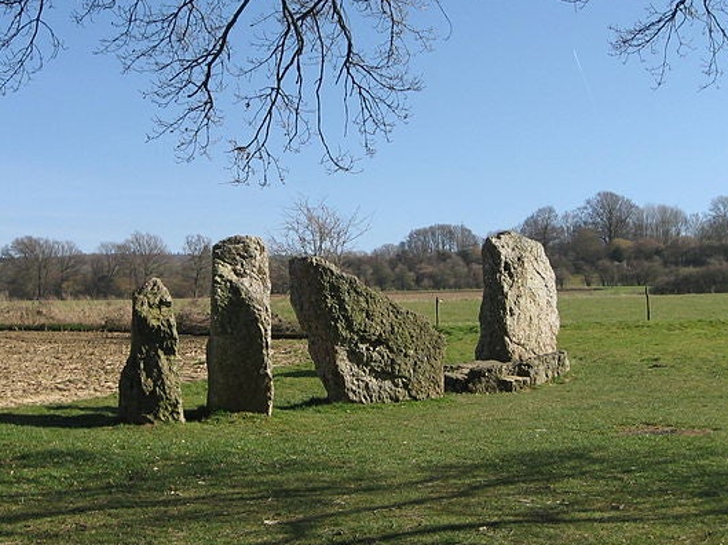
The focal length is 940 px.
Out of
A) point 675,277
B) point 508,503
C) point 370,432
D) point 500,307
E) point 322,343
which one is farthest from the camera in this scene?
point 675,277

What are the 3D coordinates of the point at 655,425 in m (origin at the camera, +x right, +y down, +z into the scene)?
(3.48, 1.83, 11.34)

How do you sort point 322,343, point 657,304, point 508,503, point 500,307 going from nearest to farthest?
point 508,503, point 322,343, point 500,307, point 657,304

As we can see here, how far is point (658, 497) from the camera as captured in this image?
24.4 ft

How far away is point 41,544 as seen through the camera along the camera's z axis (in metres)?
6.47

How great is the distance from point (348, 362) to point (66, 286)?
48.6 m

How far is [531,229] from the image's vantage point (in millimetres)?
75018

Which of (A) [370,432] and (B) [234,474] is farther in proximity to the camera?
(A) [370,432]

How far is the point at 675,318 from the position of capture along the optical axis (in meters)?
37.2

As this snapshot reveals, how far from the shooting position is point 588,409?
43.1 ft

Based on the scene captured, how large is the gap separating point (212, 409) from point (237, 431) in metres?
1.44

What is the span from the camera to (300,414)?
12.9m

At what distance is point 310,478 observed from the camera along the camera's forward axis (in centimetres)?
837

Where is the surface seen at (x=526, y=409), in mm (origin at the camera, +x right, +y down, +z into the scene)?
(2288, 1933, 13325)

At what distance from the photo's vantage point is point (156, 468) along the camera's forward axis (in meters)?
8.65

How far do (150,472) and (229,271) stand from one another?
4587mm

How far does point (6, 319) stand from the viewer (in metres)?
34.8

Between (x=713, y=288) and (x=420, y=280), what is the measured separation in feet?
69.6

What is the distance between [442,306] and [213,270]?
42547 mm

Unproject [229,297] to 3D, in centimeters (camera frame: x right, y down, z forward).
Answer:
(-182, 34, 1255)

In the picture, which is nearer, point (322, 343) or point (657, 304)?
point (322, 343)

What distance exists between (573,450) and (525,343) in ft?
27.1
